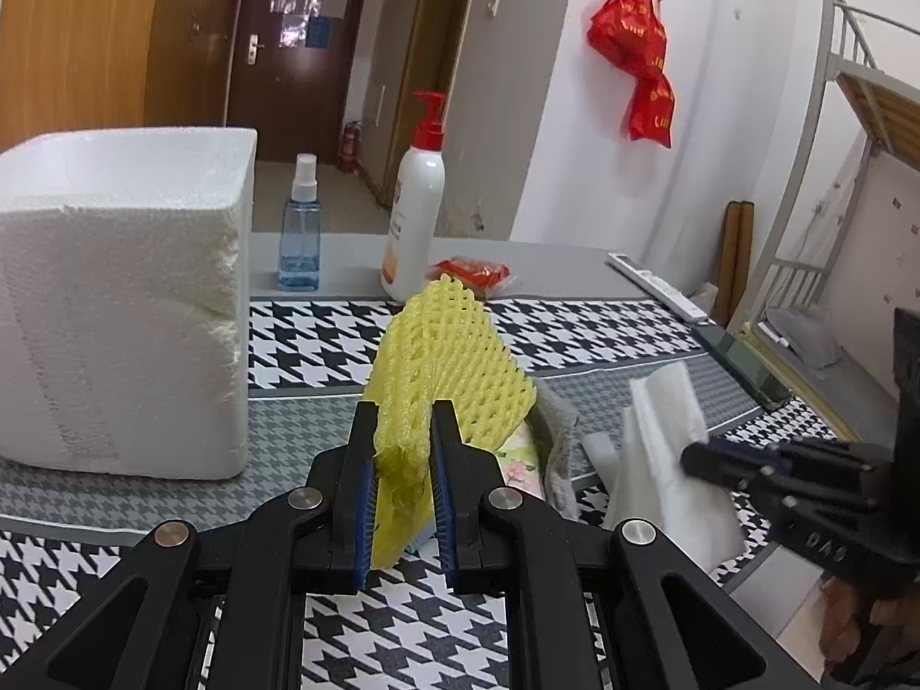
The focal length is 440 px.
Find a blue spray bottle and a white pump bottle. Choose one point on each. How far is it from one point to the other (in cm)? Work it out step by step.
Blue spray bottle: pixel (299, 232), depth ≈ 39.0 cm
White pump bottle: pixel (416, 211), depth ≈ 38.3 cm
Offset across the image ≈ 10.8 cm
Depth offset = 39.0 − 38.3 = 0.7 cm
Total distance = √(offset across the image² + depth offset²) = √(10.8² + 0.7²) = 10.8 cm
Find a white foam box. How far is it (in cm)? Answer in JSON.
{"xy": [93, 303], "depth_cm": 14.5}
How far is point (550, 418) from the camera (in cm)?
21.5
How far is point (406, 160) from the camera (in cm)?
37.7
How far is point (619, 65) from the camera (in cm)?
124.2
